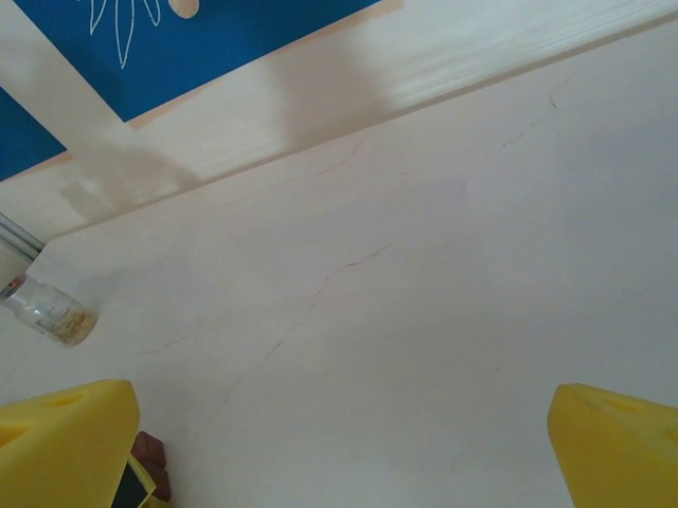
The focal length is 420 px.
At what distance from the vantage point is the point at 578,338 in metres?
0.256

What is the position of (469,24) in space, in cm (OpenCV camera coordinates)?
(14.6, -25.2, 45.4)

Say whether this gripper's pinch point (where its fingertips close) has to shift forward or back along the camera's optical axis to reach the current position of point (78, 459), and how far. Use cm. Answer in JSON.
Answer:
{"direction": "back", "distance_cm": 1.8}

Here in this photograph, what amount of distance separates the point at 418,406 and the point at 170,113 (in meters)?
0.511

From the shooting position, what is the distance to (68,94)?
571mm

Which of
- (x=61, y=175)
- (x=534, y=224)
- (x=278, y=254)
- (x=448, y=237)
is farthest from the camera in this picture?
(x=61, y=175)

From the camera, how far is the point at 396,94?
52.0 centimetres

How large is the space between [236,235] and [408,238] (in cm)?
22.8

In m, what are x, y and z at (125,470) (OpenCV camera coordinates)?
(-0.129, 0.132, 0.251)

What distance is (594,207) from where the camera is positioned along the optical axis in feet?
1.022

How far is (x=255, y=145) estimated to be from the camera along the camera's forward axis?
598 millimetres

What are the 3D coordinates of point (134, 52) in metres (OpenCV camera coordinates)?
(-0.255, -0.254, 0.518)

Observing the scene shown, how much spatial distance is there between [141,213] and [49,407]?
2.183 feet

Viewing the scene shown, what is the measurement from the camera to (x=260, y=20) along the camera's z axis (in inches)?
18.71

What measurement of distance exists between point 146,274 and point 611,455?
55.6 centimetres

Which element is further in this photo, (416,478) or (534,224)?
(534,224)

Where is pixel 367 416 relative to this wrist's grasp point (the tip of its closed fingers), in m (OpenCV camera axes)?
(0.019, 0.077, 0.190)

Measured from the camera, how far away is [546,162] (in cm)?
36.3

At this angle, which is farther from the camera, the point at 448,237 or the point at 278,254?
the point at 278,254

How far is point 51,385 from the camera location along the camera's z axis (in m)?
0.473

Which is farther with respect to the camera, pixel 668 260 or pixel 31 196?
pixel 31 196

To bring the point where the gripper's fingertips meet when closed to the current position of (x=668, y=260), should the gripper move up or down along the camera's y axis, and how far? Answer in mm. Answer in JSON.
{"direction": "up", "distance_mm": 29}

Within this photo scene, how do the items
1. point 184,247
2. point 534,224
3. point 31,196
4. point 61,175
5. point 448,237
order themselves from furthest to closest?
point 31,196, point 61,175, point 184,247, point 448,237, point 534,224

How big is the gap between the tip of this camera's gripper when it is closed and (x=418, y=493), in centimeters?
18.5

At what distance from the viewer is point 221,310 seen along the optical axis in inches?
16.75

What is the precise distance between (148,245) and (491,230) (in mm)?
470

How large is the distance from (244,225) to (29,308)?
0.835 ft
